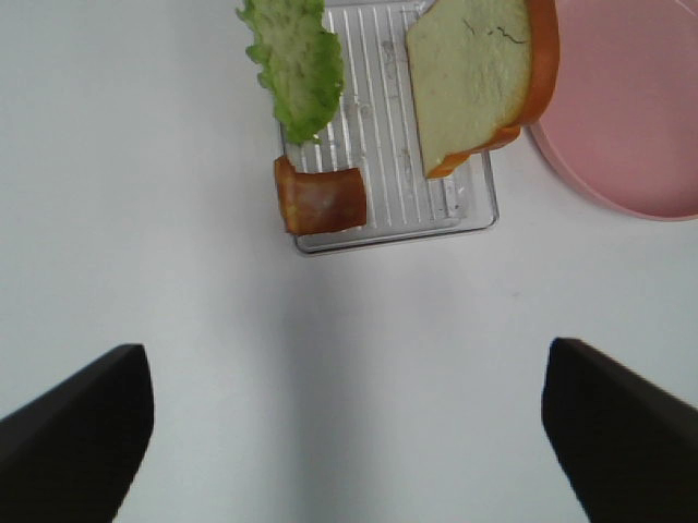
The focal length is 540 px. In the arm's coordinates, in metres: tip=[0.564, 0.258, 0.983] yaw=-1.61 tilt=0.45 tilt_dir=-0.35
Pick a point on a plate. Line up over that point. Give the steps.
Plate: at (616, 131)
Where the gripper would land: (285, 305)
Offset right in the picture ≈ 0.249 m
Offset up in the picture ≈ 0.136 m
Picture right, in the arm's axes = (cos(yaw), sin(yaw)) = (cos(-1.61), sin(-1.61)) = (-0.039, -0.999)
Picture up, in the arm's axes = (-sin(yaw), cos(yaw)) = (0.999, -0.039)
Move = offset right * picture right + offset up * picture up = 0.249 * (-0.039, -0.999) + 0.136 * (0.999, -0.039) = (0.126, -0.254) m
New position = tip + move = (0.564, 0.258) + (0.126, -0.254) = (0.690, 0.004) m
Distance to move = sqrt(0.126^2 + (-0.254)^2) = 0.284 m
Lined up before moving (within 0.02 m)? 0.284 >= 0.02, so no
